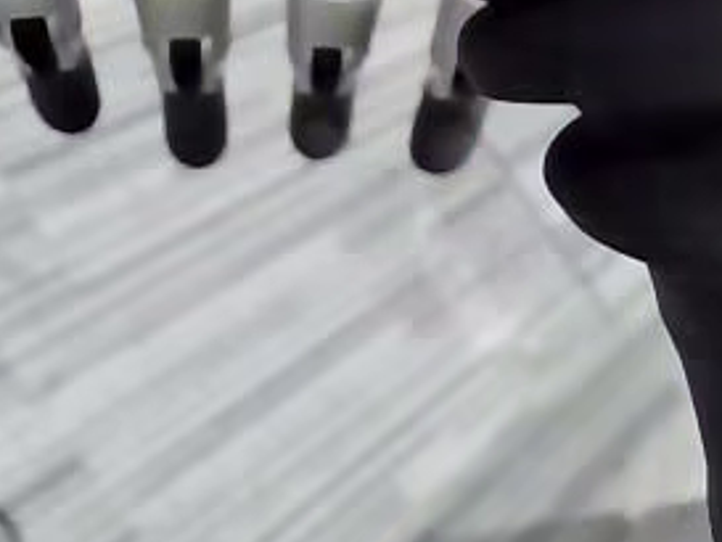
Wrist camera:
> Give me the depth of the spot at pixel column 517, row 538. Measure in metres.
0.737 metres.
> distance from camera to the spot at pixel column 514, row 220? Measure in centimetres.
88.0 centimetres.
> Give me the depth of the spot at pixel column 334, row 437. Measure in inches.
27.1 inches.
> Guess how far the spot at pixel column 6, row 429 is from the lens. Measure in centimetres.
56.1 centimetres.
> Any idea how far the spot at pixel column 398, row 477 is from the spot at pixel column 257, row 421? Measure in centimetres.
13.8 centimetres.
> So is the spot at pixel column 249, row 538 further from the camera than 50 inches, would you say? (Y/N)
N.
